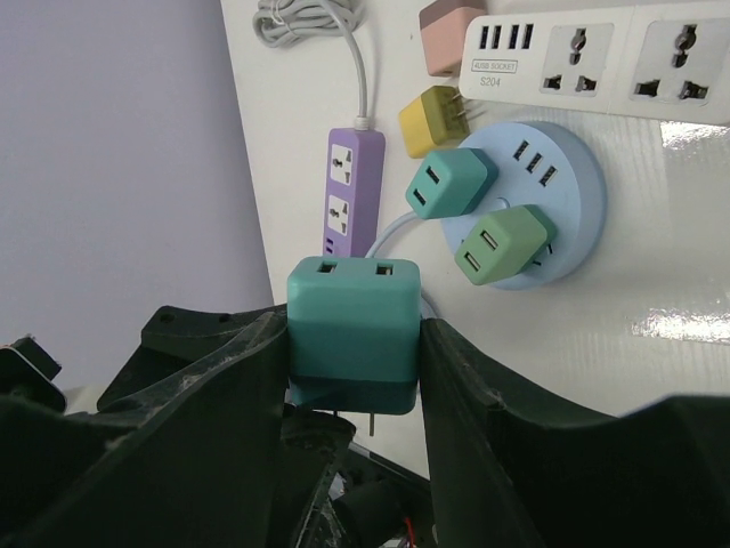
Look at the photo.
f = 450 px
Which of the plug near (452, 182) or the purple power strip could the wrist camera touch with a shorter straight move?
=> the plug
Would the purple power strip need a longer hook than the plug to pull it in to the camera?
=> yes
